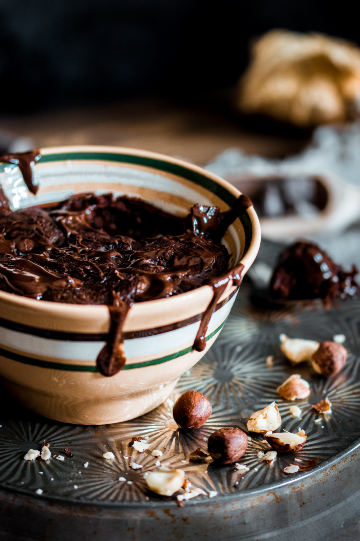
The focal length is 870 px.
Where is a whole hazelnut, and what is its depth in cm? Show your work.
Position in the image: (227, 445)
Opposite edges: (208, 453), (247, 436)
Span in pixels = √((247 − 208)² + (453 − 436)²) = 43 px
Real span ≈ 1.5 cm
Distance = focal length × real span / span in pixels = 870 × 1.5 / 43 = 30.3 cm
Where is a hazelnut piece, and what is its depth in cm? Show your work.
Position in the image: (286, 441)
Opposite edges: (267, 441), (305, 440)
Span in pixels = √((305 − 267)² + (441 − 440)²) = 38 px
Real span ≈ 1.4 cm
Distance = focal length × real span / span in pixels = 870 × 1.4 / 38 = 32.1 cm
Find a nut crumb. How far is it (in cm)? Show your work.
Position in the image: (165, 480)
Opposite edges: (145, 480), (184, 481)
Span in pixels = √((184 − 145)² + (481 − 480)²) = 39 px
Real span ≈ 1.3 cm
Distance = focal length × real span / span in pixels = 870 × 1.3 / 39 = 29.0 cm
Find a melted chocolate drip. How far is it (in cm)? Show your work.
Position in the image: (217, 295)
Opposite edges: (193, 347), (241, 263)
Span in pixels = √((241 − 193)² + (347 − 263)²) = 97 px
Real span ≈ 3.3 cm
Distance = focal length × real span / span in pixels = 870 × 3.3 / 97 = 29.6 cm
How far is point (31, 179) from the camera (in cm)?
38.2
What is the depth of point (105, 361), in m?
0.288
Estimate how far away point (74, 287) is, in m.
0.298
